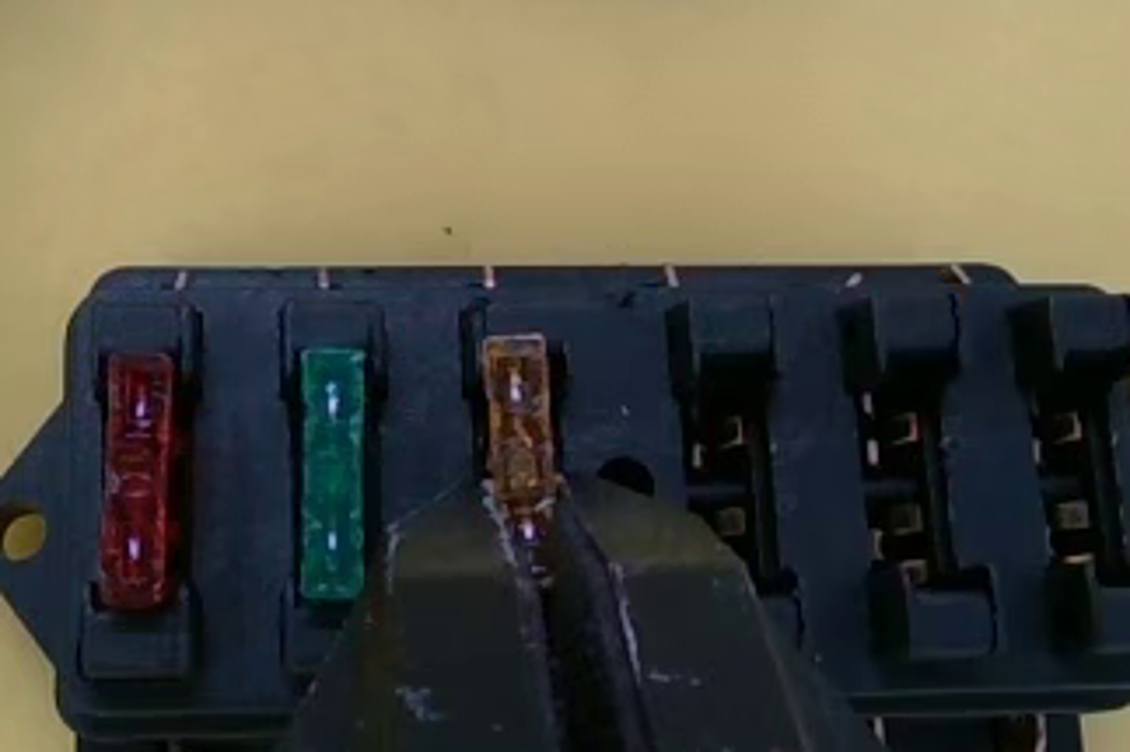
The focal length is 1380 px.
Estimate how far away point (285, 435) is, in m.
0.12
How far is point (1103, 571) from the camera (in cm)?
11.5
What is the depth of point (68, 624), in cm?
12.0
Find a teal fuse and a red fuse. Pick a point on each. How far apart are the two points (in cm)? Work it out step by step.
Teal fuse: pixel (330, 376), depth ≈ 11.4 cm
Red fuse: pixel (138, 382), depth ≈ 11.2 cm
Offset in the image plane ≈ 1.6 cm
Depth offset = 11.4 − 11.2 = 0.2 cm
Total distance = √(offset in the image plane² + depth offset²) = √(1.6² + 0.2²) = 1.6 cm
